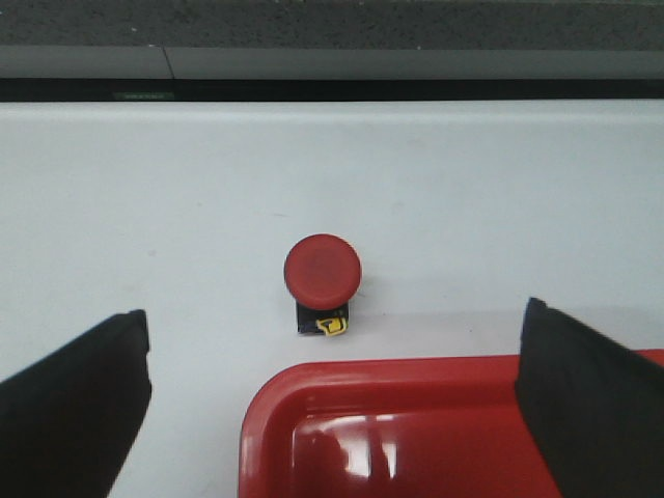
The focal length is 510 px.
Q1. distance from camera to the point at (415, 461)?
A. 28 cm B. 44 cm
A1. A. 28 cm

Q2. What's the camera's distance to the point at (493, 46)?
A. 158 cm B. 15 cm C. 33 cm D. 73 cm
A2. C. 33 cm

Q3. Is it the point at (571, 73) or the point at (1, 388) that's farther from the camera?
A. the point at (1, 388) B. the point at (571, 73)
A3. B. the point at (571, 73)

Q4. the depth at the point at (1, 49)?
A. 18 cm B. 33 cm
A4. B. 33 cm

Q5. distance camera the point at (62, 153)
A. 12 cm B. 61 cm C. 21 cm D. 36 cm
A5. D. 36 cm

Q6. Determine whether the point at (7, 77) is positioned at a distance of less than 90 cm from the camera.
A. No B. Yes
A6. B. Yes

Q7. how far between the point at (493, 46) and the point at (1, 388)
A. 33 cm B. 58 cm
A7. A. 33 cm

Q8. Length of the straight line joining the point at (415, 461) and the point at (62, 153)?
A. 7 cm B. 18 cm C. 30 cm D. 11 cm
A8. C. 30 cm

